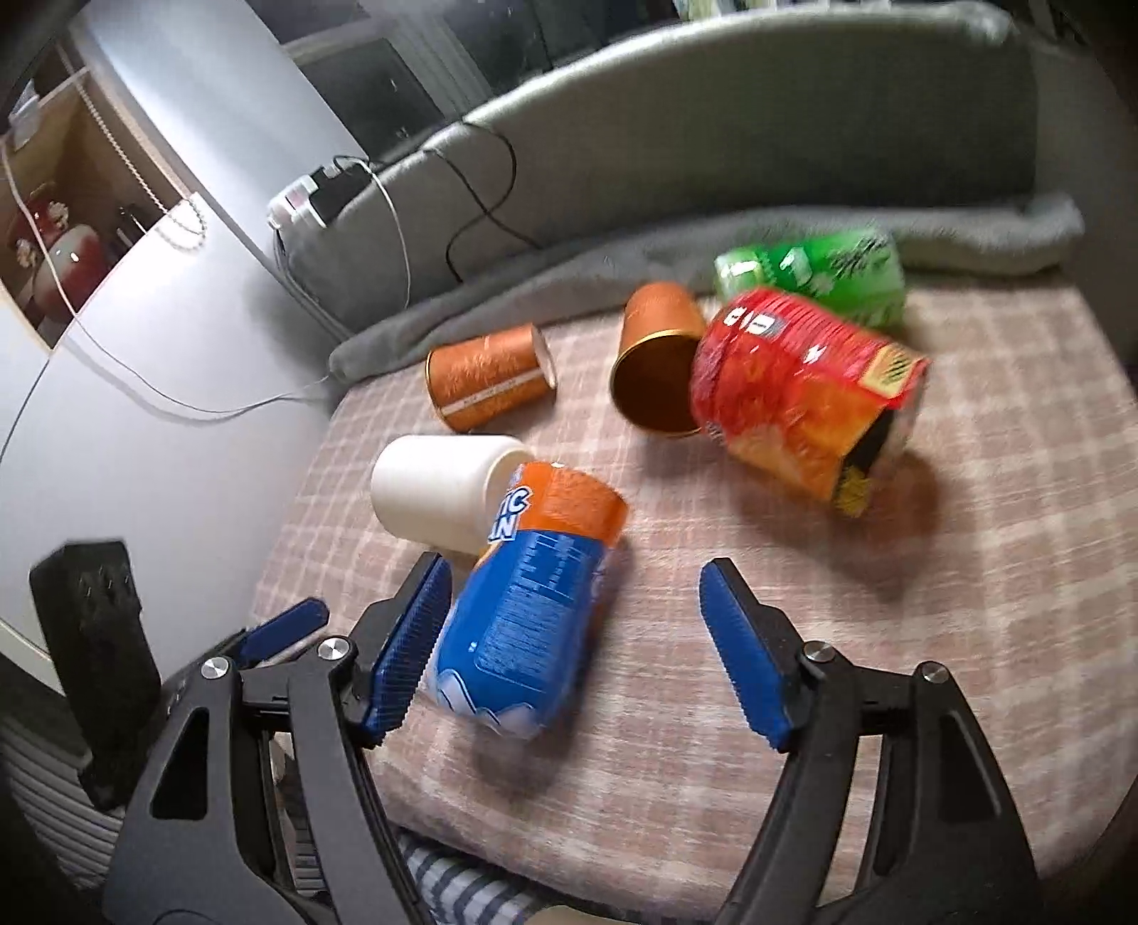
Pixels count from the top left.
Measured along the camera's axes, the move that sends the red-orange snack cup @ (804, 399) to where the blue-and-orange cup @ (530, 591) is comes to 10 cm left, 8 cm down and 3 cm forward.
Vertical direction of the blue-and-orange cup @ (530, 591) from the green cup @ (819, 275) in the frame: down
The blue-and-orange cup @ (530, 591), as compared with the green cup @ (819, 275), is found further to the left in the image.
